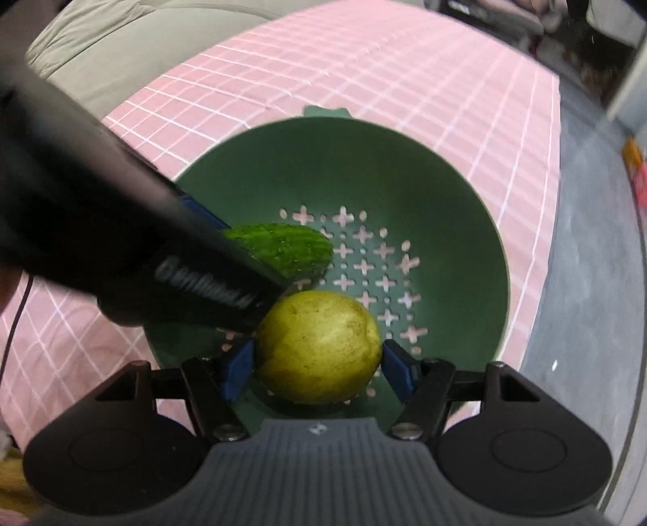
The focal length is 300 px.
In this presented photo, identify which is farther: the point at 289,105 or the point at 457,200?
the point at 289,105

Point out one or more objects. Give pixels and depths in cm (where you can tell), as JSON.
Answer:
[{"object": "cucumber", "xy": [283, 247]}, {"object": "beige sofa", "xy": [121, 49], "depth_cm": 44.6}, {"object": "colander", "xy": [404, 170], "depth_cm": 20.2}, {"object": "round yellow-green fruit", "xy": [320, 346], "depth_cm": 11.4}]

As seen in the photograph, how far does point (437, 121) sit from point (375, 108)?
0.261 feet

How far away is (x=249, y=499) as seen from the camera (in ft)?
0.123

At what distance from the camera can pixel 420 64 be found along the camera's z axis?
1.304 ft

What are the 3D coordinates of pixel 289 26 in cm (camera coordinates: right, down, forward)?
(-6.4, -50.0, 46.1)

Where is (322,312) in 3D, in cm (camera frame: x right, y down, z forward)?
(0.0, 1.6, 12.1)

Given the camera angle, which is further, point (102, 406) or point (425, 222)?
point (425, 222)

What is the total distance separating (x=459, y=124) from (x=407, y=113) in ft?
0.230

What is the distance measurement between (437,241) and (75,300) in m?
0.315

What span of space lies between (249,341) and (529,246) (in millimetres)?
279

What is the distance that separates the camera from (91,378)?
186 mm

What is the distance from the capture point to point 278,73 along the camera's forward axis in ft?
1.189

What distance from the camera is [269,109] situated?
0.321 m

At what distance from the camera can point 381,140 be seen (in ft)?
0.647

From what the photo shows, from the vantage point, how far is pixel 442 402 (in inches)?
2.73

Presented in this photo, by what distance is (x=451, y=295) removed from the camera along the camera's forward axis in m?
0.190

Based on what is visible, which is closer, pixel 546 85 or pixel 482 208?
pixel 482 208
